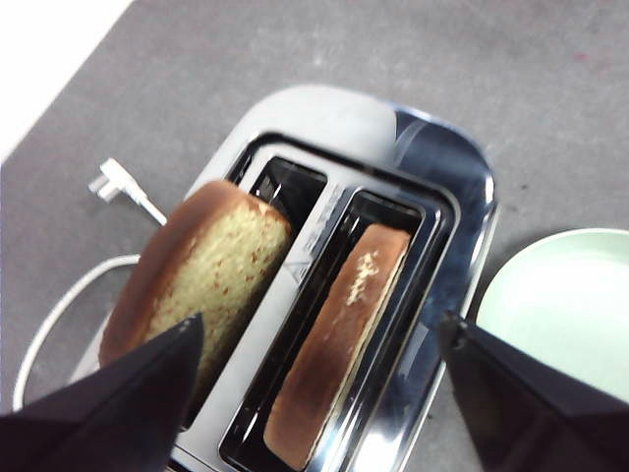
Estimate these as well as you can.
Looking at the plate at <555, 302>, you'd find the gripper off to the left in this shot.
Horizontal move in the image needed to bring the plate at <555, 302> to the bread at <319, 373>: left.
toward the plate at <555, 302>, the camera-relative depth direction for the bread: farther
